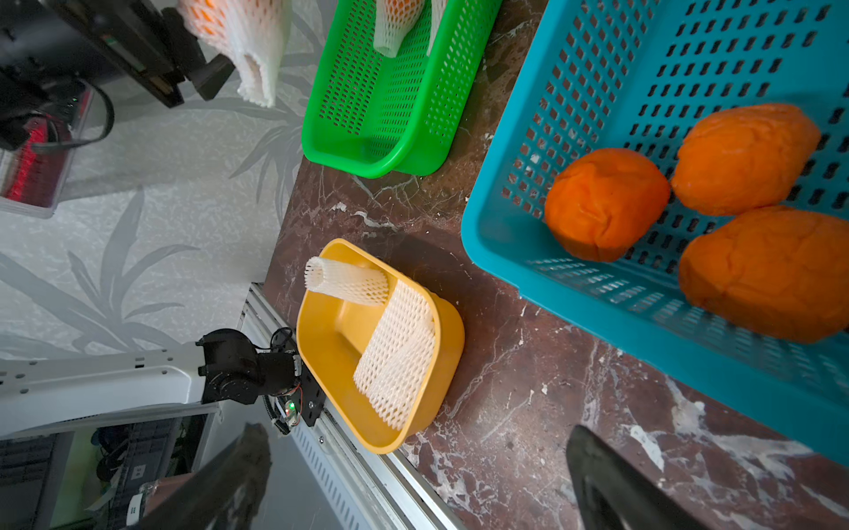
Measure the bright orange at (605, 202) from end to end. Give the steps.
Physical span ≈ 6.3 cm
Opposite edges: (570, 165), (639, 237)
Span in pixels = √((639 − 570)² + (237 − 165)²) = 100 px
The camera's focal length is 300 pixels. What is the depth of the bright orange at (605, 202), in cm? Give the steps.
Distance = focal length × physical span ÷ span in pixels = 300 × 6.3 ÷ 100 = 18.9 cm
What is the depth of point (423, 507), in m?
0.316
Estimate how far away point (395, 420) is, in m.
0.304
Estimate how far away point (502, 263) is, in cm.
19.3
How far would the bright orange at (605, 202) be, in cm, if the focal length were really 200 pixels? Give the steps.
Distance = focal length × physical span ÷ span in pixels = 200 × 6.3 ÷ 100 = 12.6 cm
